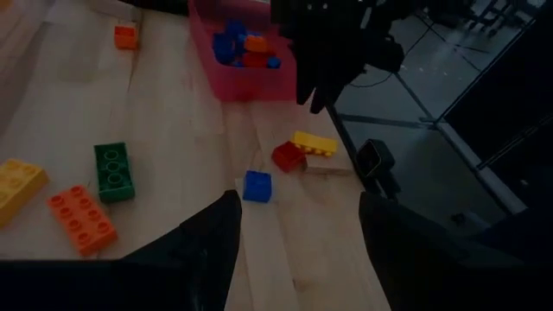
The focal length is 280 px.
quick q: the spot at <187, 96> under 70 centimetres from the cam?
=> yes
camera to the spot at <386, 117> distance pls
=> 217.6 centimetres
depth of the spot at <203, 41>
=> 47.1 centimetres
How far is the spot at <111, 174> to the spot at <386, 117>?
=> 217.1 centimetres
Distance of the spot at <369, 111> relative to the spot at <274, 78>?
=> 185.7 centimetres
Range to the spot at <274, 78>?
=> 45.1 centimetres
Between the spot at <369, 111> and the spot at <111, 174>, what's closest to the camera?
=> the spot at <111, 174>
